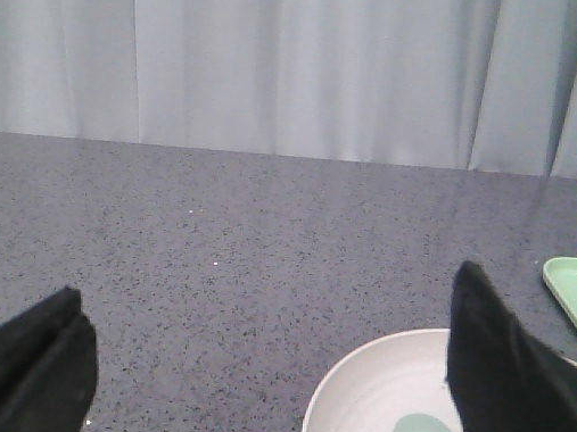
Measured from the camera, the surface at column 413, row 80 is 28 inches away.
The estimated depth of the surface at column 241, row 252 from the camera is 21 inches.
The distance between the lens and the surface at column 533, row 97 is 28 inches.
The range from the camera to the surface at column 491, row 24 is 26 inches.
The direct distance between the surface at column 533, row 97 and the surface at column 522, row 176 works out to 4 inches.
The picture puts the surface at column 431, row 291 at a depth of 19 inches.
Taking depth into account, the surface at column 241, row 252 and the surface at column 431, row 291 are 7 inches apart.
The vector from the surface at column 491, row 24 to the surface at column 413, row 80 has a length of 4 inches.
